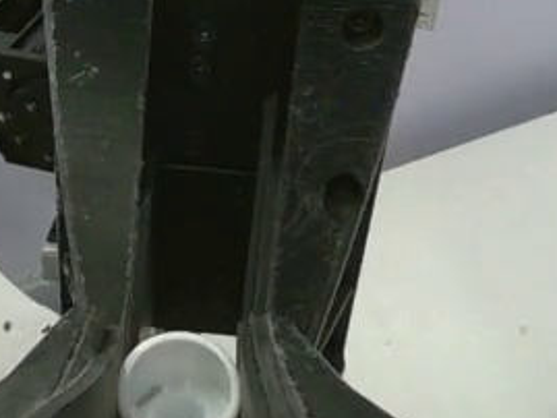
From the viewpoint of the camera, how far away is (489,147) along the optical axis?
0.821 metres

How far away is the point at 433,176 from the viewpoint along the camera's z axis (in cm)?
81.8

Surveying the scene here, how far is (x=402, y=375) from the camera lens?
664mm

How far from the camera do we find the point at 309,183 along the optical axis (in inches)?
6.98

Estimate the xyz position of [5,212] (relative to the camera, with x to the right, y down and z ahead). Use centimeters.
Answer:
(-27.0, 0.3, 86.5)

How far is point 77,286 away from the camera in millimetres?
173

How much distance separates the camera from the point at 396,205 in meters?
0.804

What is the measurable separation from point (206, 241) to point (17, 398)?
113 millimetres

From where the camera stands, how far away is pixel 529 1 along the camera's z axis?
2.612 feet

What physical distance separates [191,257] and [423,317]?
50.8 cm

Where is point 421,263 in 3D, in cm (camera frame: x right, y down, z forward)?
(11.3, 4.5, 74.2)

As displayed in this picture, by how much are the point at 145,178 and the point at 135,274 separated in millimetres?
19

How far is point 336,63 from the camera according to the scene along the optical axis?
0.174 m

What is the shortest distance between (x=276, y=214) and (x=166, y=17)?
0.047 meters

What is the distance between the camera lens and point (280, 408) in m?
0.100

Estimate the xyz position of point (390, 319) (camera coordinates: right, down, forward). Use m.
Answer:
(0.085, 0.086, 0.707)

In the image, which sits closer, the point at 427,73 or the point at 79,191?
the point at 79,191

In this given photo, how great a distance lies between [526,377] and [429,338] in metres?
0.080

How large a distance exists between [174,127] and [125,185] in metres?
0.028
